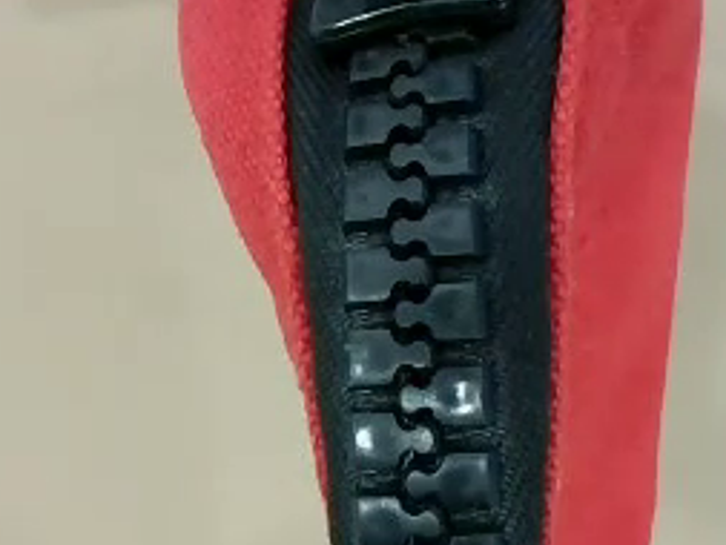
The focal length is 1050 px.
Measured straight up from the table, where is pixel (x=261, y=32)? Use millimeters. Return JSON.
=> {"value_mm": 289}
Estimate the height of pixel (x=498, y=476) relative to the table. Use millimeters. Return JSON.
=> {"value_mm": 308}
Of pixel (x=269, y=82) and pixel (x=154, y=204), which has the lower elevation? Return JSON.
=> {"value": "pixel (x=154, y=204)"}
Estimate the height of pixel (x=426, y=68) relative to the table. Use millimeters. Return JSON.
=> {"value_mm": 298}
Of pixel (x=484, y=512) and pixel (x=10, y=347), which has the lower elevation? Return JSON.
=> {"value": "pixel (x=10, y=347)"}
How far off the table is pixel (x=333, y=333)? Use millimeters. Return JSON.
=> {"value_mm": 307}
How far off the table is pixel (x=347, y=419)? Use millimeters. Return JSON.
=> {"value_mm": 308}
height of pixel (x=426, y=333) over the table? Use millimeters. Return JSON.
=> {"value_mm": 307}
